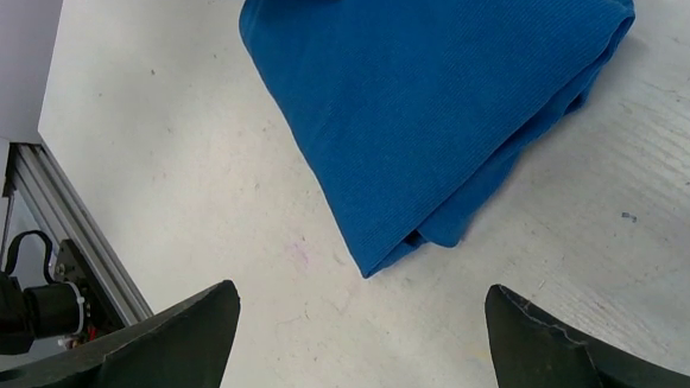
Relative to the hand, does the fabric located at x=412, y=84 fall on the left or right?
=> Right
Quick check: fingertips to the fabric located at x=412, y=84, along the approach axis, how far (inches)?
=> 5.5 inches
